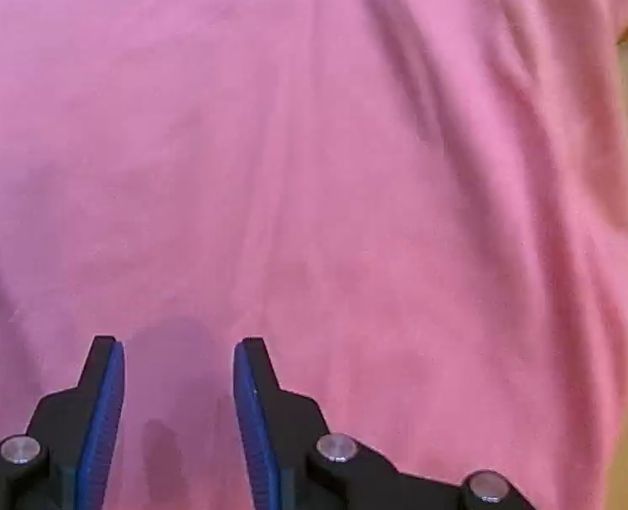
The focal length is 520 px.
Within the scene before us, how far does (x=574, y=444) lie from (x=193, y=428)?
10.6 cm

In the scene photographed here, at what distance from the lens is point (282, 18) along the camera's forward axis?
15.2 centimetres

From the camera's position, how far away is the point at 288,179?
144 millimetres

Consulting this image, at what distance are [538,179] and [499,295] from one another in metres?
0.033

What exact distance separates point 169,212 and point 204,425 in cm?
6.2

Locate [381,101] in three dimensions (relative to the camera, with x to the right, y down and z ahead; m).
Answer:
(0.021, -0.043, 0.144)

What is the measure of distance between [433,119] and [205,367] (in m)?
0.093

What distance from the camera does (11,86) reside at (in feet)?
0.516

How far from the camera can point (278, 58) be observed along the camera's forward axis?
0.493 feet

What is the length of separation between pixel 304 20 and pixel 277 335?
0.095m

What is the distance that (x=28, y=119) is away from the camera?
6.07 inches

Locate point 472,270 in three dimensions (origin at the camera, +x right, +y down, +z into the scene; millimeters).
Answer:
(43, 4, 133)

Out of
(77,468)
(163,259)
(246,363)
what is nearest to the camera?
(77,468)

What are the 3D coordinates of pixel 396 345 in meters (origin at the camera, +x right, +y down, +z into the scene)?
(0.022, 0.023, 0.133)

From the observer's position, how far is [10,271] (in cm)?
14.6

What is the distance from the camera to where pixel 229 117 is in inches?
5.86

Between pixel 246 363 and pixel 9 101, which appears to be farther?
pixel 9 101

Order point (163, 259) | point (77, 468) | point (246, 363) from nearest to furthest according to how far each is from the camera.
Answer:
point (77, 468), point (246, 363), point (163, 259)

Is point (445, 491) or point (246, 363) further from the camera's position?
point (246, 363)

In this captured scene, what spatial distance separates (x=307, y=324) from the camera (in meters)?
0.136

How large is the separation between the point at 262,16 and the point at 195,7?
24 mm

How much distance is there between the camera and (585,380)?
0.125 m

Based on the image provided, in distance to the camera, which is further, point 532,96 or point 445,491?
point 532,96
